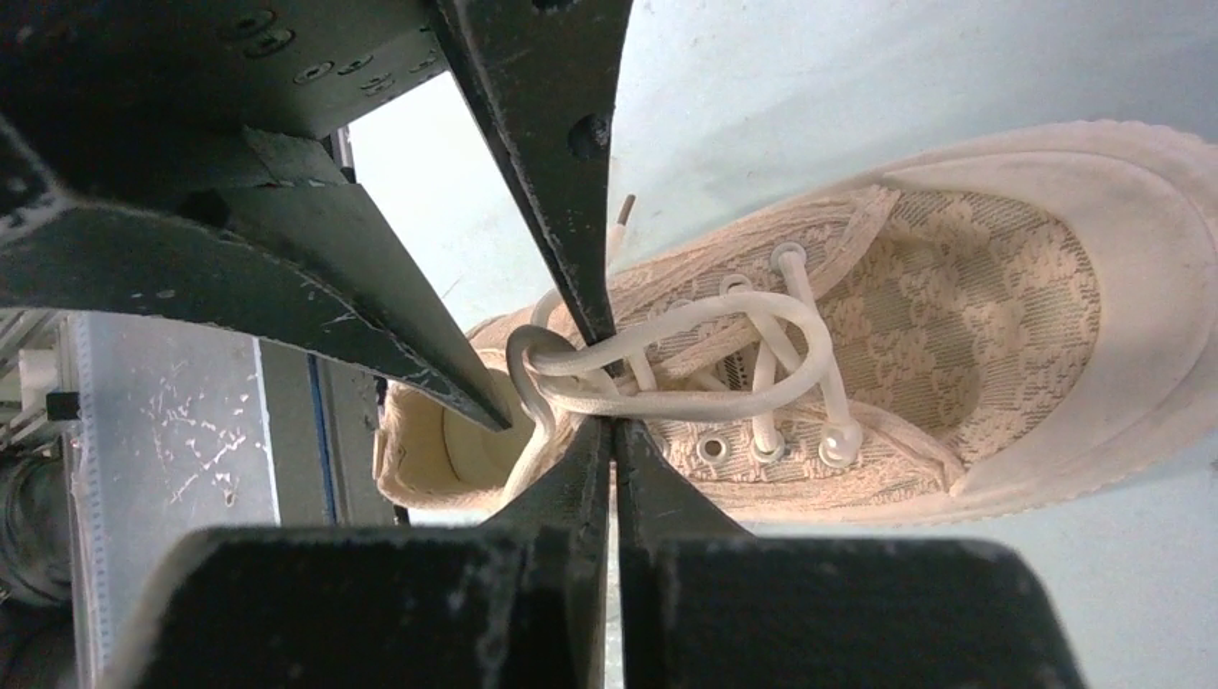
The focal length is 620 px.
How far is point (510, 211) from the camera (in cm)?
29.0
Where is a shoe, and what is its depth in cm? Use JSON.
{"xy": [983, 373], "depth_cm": 14.8}
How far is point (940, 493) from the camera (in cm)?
14.9
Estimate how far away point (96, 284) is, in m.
0.070
